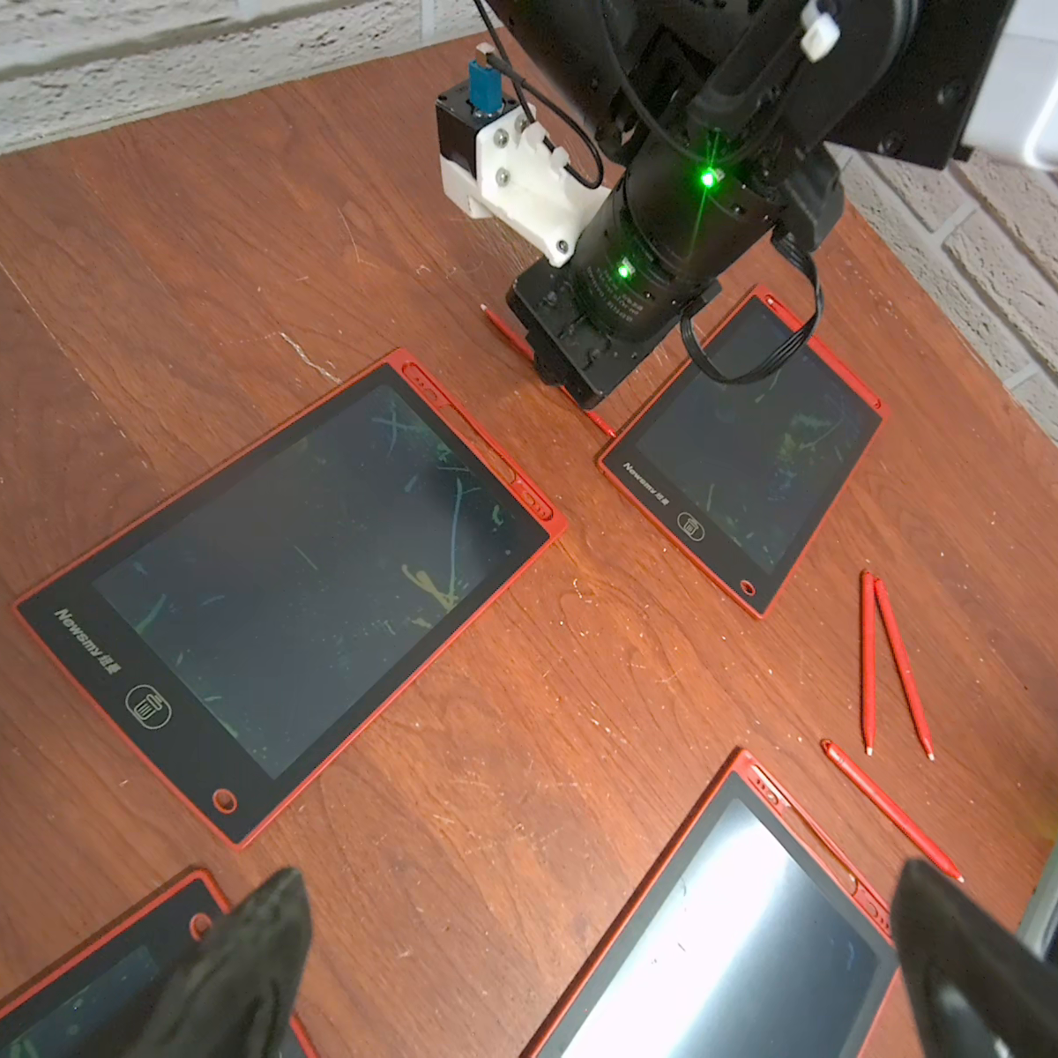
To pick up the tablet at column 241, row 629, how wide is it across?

Best guess: 14.1 centimeters.

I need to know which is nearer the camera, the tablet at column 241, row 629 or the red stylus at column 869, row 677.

I'd say the tablet.

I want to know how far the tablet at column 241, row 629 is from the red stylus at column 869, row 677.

Straight line: 36.2 centimeters.

